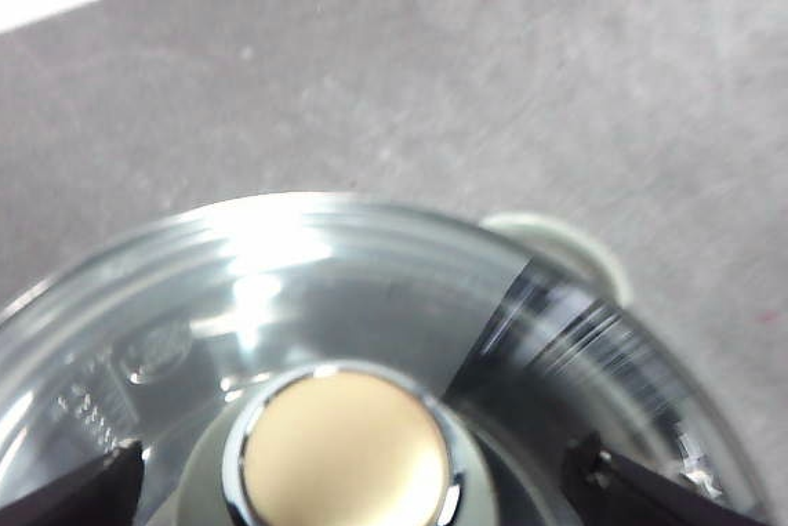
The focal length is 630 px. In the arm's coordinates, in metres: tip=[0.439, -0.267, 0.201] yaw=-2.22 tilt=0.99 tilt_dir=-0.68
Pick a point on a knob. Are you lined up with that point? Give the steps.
Knob: pixel (344, 474)
Where the gripper would land if lowered vertically: (356, 458)
Offset right in the picture ≈ -0.002 m
Offset up in the picture ≈ -0.007 m
Picture right, in the arm's axes = (cos(yaw), sin(yaw)) = (cos(-2.22), sin(-2.22)) = (-0.605, -0.797)
Picture up, in the arm's axes = (-sin(yaw), cos(yaw)) = (0.797, -0.605)
Move = offset right * picture right + offset up * picture up = -0.002 * (-0.605, -0.797) + (-0.007) * (0.797, -0.605) = (-0.004, 0.006) m
Goal = tip + move = (0.439, -0.267) + (-0.004, 0.006) = (0.435, -0.261) m
Distance to move = sqrt((-0.004)^2 + 0.006^2) = 0.007 m
Lined up (within 0.02 m)? 0.007 < 0.02, so yes
